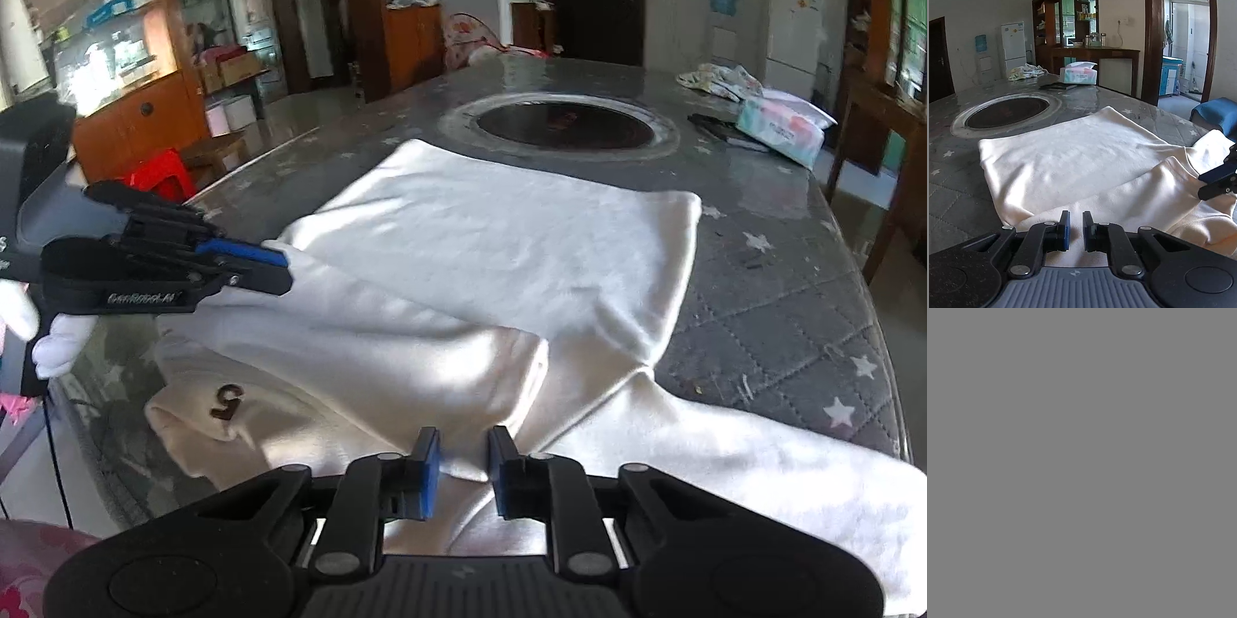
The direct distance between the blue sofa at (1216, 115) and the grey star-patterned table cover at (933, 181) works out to 48.2 in.
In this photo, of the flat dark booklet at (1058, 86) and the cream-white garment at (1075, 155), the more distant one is the flat dark booklet.
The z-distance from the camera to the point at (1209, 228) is 6.1 in.
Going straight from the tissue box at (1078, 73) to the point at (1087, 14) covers 109.3 in.
